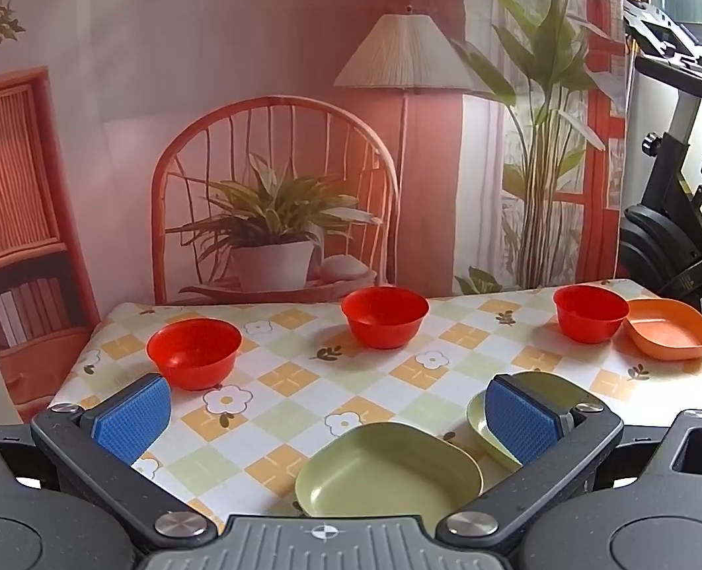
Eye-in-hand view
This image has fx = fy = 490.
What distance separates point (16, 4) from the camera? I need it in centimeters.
approx. 51.5 centimeters

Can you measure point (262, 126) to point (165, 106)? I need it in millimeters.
approx. 154 millimeters

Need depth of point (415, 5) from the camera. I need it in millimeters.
approx. 696 millimeters

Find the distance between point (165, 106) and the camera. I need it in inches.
approx. 26.2 inches

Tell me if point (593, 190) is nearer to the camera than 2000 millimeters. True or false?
true

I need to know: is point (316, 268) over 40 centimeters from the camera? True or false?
true

